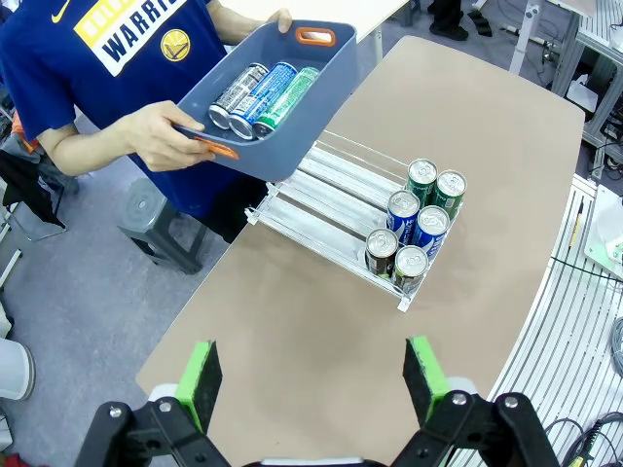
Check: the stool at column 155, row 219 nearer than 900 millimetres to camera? no
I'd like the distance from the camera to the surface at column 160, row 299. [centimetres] ~168.8 centimetres
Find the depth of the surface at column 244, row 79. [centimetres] ~51.4 centimetres
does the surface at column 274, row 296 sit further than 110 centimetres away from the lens no
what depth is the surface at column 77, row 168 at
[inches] ~19.7 inches
